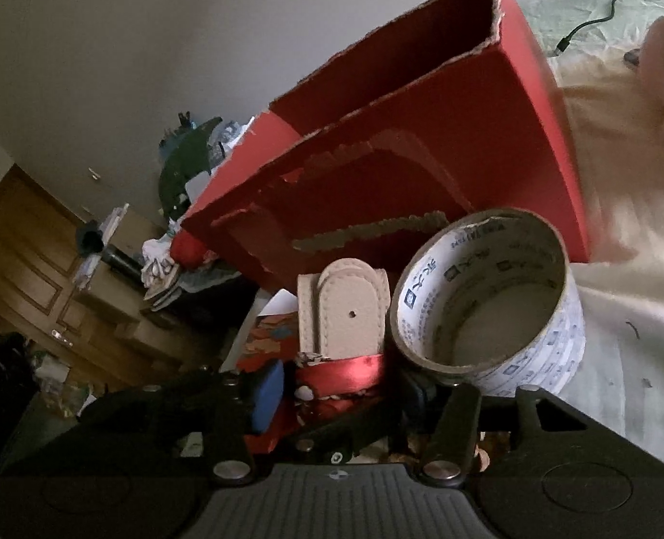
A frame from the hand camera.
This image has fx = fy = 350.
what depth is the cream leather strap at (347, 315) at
6.0 in
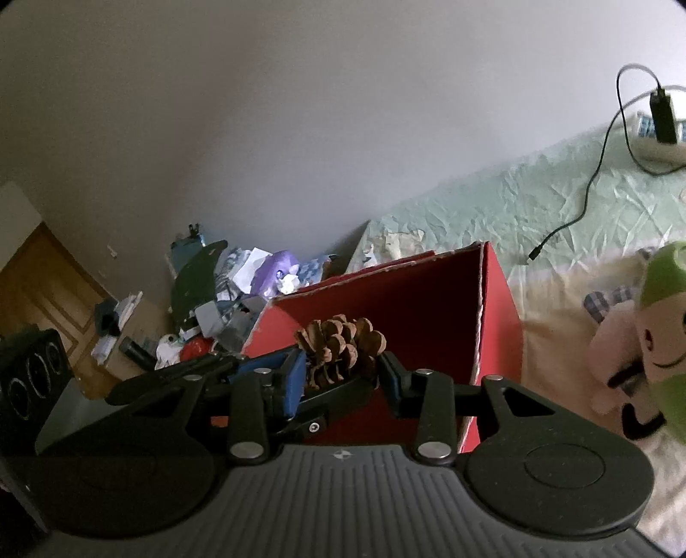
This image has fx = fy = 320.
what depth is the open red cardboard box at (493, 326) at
8.1 in
